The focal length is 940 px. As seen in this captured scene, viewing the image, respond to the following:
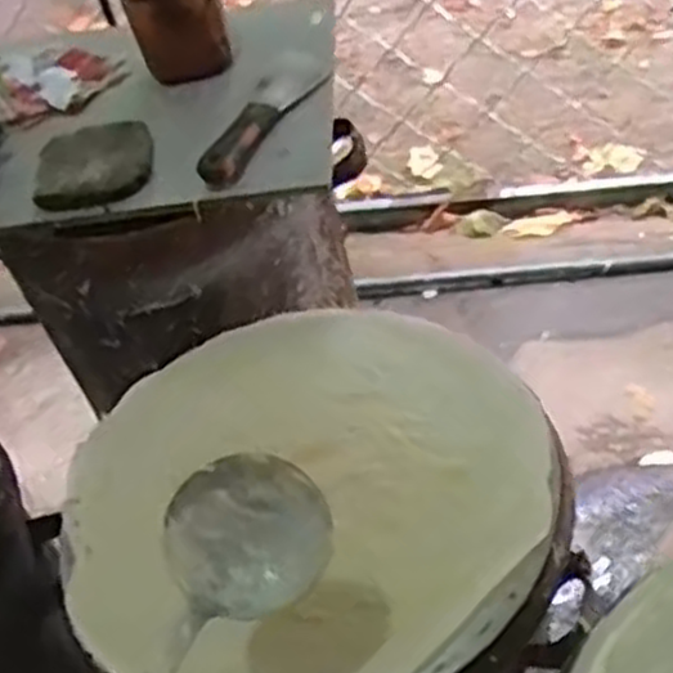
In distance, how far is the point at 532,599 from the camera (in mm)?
652

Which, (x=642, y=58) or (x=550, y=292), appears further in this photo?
(x=642, y=58)

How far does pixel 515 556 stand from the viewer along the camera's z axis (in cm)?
66.4

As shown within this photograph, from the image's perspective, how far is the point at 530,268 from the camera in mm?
2141

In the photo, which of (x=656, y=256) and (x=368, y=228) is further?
(x=368, y=228)

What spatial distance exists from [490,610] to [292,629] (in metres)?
0.142

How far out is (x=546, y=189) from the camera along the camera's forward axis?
7.903 feet

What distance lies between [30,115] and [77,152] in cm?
15.7

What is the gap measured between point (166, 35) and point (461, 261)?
1.270m

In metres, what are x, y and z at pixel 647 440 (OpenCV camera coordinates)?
(0.584, 0.194, 1.705)

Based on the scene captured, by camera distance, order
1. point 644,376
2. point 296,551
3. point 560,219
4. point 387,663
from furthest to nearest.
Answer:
point 560,219, point 644,376, point 387,663, point 296,551

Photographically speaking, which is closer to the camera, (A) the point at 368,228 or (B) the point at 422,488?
(B) the point at 422,488

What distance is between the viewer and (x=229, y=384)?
83.7 centimetres

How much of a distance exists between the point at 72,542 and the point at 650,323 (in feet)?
4.691

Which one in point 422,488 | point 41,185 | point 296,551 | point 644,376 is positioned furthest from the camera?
point 644,376

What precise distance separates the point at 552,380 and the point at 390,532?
3.961 feet

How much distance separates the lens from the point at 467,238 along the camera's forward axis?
2270 mm

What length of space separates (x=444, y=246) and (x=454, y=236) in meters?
0.049

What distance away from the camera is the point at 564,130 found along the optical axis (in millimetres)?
2651

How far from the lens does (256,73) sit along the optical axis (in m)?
1.058

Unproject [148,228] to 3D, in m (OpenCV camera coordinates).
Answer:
(-0.178, -0.101, 0.933)

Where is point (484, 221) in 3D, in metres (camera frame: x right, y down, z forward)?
(0.366, -0.280, 2.318)

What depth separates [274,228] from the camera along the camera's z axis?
983mm
